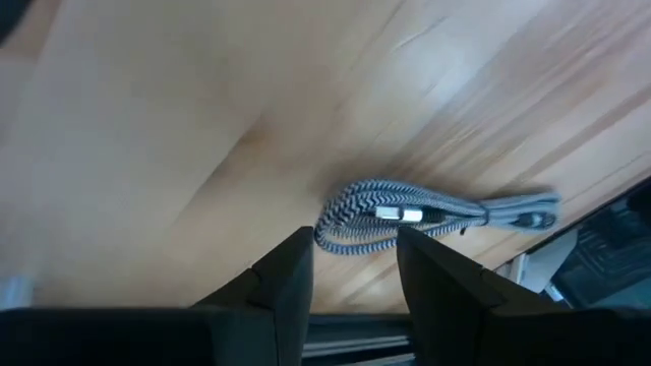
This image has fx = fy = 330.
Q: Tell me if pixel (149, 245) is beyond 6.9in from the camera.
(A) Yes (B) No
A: B
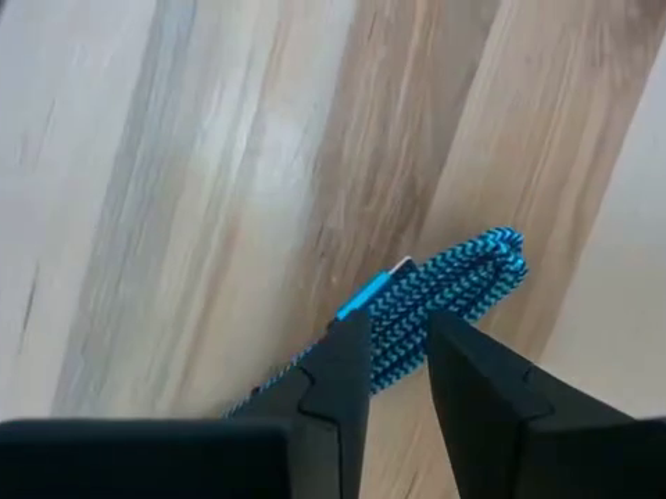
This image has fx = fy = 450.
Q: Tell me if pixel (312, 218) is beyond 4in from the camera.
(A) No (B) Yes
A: B
